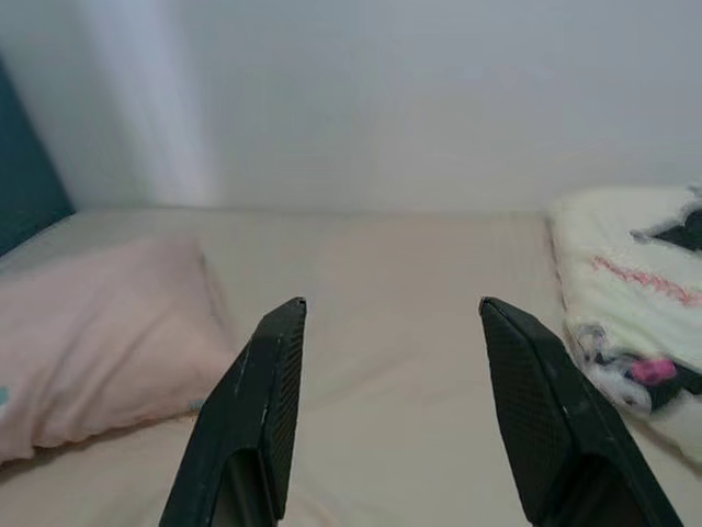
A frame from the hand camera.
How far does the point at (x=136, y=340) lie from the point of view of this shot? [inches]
About 21 in.
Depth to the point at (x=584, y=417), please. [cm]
Roughly 7 cm.
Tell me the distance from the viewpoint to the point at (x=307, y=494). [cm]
Roughly 49 cm.
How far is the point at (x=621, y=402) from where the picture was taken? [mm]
It's 489 mm away.
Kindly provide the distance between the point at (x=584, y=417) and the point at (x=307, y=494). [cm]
They're about 49 cm apart.
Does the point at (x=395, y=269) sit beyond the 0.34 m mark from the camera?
Yep.
